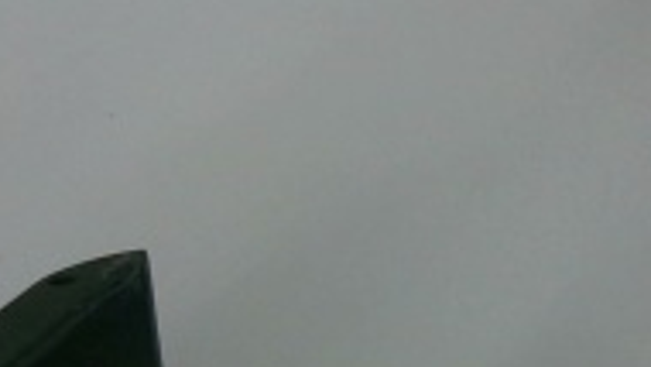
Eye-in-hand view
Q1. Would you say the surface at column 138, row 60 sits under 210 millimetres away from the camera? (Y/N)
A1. N

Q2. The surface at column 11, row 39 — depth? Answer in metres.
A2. 0.315 metres

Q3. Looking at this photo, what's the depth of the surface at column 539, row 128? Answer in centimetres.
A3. 24.4 centimetres

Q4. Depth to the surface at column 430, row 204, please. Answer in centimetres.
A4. 23.0 centimetres

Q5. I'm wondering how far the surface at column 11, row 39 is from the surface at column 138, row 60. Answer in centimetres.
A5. 5.6 centimetres

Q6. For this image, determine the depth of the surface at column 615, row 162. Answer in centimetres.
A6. 23.0 centimetres

